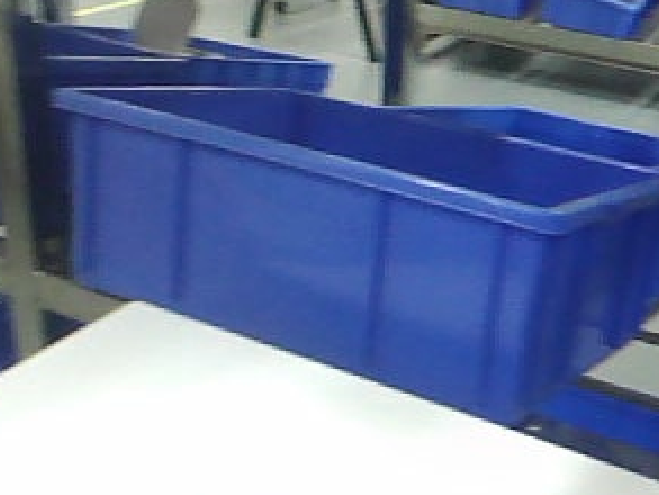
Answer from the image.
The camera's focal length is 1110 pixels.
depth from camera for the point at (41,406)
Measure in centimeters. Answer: 75.8 centimeters
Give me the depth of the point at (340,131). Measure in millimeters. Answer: 1248 millimeters
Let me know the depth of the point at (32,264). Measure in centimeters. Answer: 107.9 centimeters
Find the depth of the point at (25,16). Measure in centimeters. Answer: 100.6 centimeters
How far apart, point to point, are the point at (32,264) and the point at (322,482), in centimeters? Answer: 49.3 centimeters
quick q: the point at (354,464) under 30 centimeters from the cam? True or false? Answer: False
